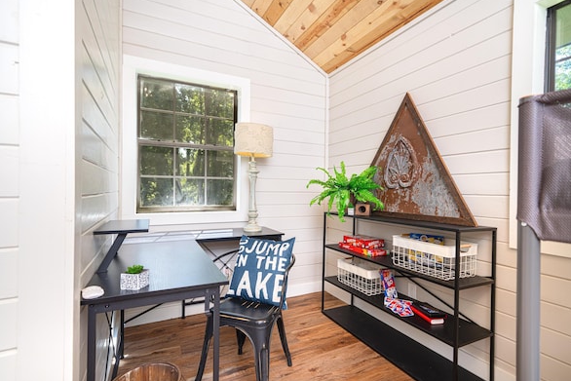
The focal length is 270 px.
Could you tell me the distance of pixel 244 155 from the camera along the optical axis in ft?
8.90

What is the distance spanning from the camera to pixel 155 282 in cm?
127

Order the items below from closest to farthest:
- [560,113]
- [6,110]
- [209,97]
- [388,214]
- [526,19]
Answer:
[560,113] < [6,110] < [526,19] < [388,214] < [209,97]

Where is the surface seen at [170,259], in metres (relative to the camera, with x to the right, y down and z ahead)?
(-0.69, 0.41, 1.66)

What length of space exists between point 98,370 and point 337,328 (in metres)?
1.72

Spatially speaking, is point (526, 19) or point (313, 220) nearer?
point (526, 19)

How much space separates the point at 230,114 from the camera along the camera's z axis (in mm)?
2889

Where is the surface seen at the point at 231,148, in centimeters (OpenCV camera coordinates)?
(-56, -44, 289)

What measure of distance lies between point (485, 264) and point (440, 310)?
1.63 ft

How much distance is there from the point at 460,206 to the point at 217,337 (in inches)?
65.7

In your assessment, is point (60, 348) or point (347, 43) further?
point (347, 43)

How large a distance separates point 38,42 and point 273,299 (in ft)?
5.13

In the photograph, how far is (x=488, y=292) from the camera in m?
1.71

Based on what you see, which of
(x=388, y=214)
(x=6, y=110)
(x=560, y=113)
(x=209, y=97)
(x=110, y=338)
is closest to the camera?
(x=560, y=113)

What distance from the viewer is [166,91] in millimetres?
2636

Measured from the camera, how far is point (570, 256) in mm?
1352

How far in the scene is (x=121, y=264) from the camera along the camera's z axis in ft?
5.14

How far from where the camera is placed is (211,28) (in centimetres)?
272

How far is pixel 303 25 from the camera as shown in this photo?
9.09ft

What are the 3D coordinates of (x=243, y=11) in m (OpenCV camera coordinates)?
(-0.44, -1.89, 2.86)

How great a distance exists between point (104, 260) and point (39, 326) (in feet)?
1.79

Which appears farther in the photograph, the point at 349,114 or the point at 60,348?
the point at 349,114

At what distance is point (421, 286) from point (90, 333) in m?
2.12
